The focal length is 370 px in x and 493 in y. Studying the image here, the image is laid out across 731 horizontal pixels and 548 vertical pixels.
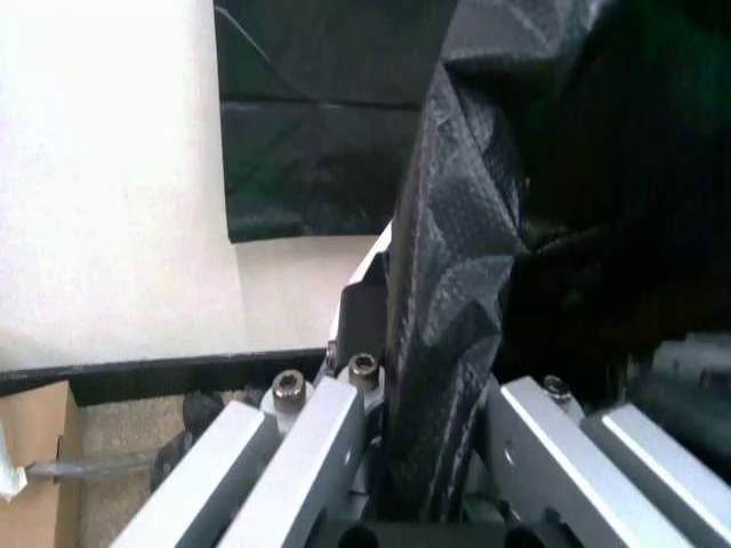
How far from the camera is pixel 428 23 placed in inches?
15.09

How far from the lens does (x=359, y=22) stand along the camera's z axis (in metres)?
0.370

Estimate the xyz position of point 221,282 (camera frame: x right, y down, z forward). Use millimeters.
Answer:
(-185, 5, 485)

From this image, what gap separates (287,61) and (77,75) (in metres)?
0.197

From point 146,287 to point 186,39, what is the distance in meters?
0.233

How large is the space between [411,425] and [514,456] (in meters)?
0.022

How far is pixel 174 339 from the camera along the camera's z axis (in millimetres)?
506

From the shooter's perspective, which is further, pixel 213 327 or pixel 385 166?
pixel 213 327

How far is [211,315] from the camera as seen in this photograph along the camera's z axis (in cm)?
50.3

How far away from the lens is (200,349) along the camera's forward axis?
1.715 feet

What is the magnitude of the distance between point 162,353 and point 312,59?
360 millimetres

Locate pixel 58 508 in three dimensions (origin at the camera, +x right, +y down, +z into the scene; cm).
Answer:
(-30.4, 17.3, 36.9)

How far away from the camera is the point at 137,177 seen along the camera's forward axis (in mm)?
398

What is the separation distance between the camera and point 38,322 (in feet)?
1.453

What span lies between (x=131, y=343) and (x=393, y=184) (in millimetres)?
379

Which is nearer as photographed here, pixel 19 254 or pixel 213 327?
pixel 19 254

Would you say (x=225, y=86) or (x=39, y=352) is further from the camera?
(x=39, y=352)

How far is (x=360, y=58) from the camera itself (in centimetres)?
38.2

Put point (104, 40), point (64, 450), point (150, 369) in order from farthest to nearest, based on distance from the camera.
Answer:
1. point (150, 369)
2. point (64, 450)
3. point (104, 40)

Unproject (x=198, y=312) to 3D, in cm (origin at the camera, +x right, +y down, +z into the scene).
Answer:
(-22.0, 3.5, 49.6)

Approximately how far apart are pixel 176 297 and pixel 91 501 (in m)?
0.197

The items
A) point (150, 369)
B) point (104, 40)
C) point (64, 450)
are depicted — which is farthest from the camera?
point (150, 369)

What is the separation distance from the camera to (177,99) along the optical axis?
376mm
